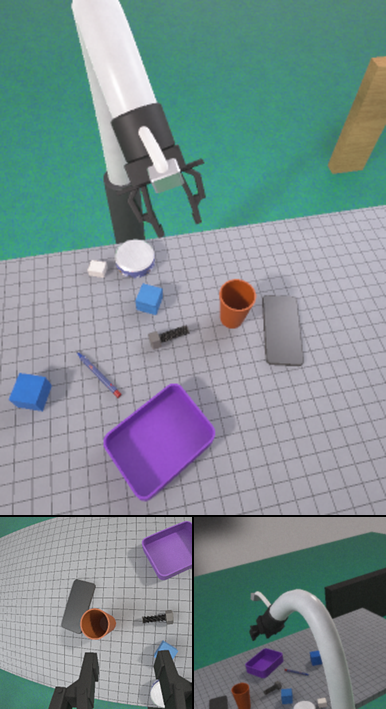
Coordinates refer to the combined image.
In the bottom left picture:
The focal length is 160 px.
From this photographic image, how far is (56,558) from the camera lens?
515 mm

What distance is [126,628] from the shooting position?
419mm

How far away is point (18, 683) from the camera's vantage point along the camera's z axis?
60.66 inches

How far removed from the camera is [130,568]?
423 mm

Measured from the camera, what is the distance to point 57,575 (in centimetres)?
50.8

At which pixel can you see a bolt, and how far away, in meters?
(164, 617), 0.365 meters

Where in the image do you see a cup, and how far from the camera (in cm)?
(97, 623), 42.9 cm

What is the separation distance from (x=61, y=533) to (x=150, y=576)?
0.349 m

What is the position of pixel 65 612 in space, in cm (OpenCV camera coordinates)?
(-9.1, -0.2, 47.9)

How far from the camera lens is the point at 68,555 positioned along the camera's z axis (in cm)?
49.8

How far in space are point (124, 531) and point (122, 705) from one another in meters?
1.209

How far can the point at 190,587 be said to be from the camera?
363mm

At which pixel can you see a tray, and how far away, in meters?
(175, 550), 0.376 meters

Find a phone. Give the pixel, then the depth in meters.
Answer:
[77,604], 0.466 meters

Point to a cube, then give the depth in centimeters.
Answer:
(166, 647), 34.0 centimeters

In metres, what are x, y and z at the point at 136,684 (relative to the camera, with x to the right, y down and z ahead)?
(0.108, 0.198, 0.401)

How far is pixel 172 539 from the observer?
0.380m
